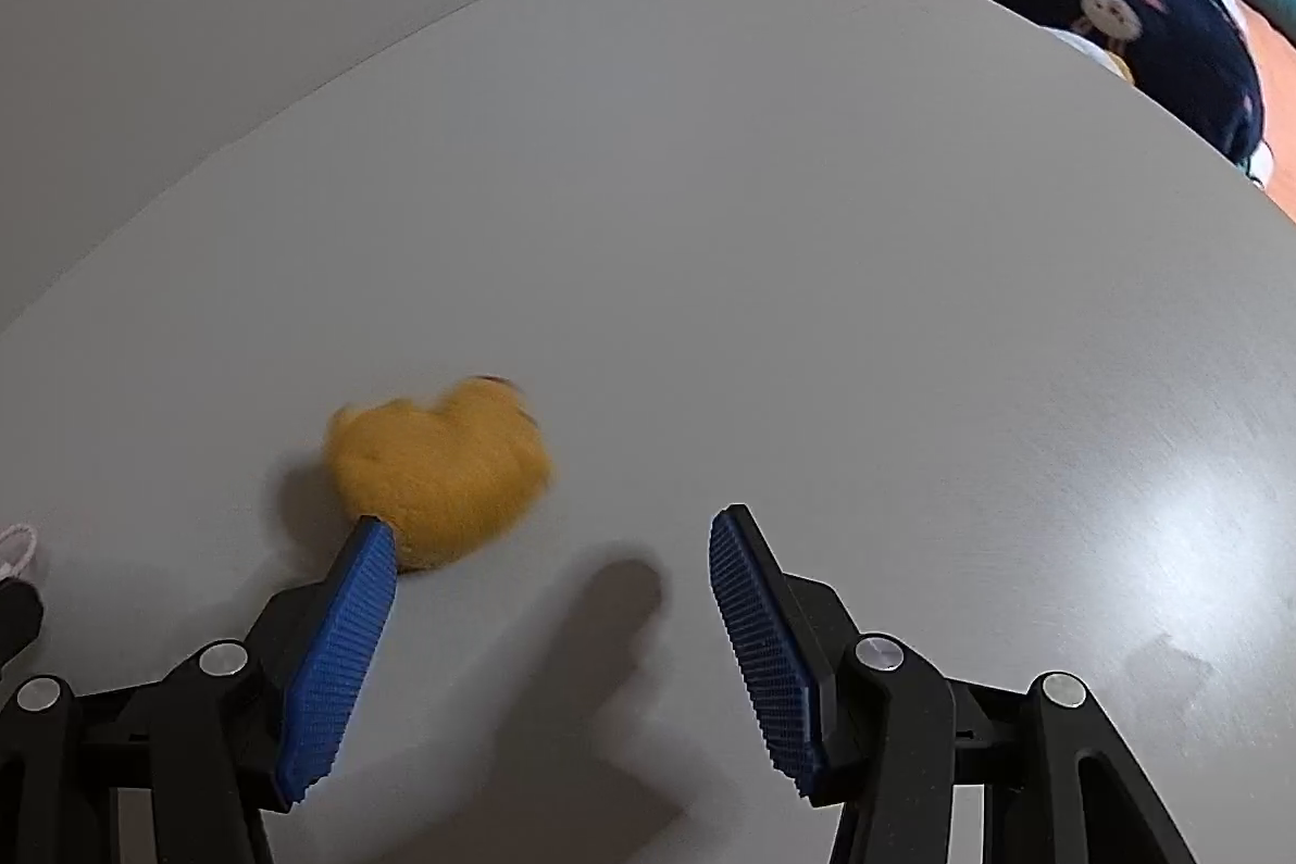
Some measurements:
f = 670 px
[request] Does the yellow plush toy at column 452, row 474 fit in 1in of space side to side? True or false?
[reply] False
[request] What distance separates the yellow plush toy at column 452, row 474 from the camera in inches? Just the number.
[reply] 5.2
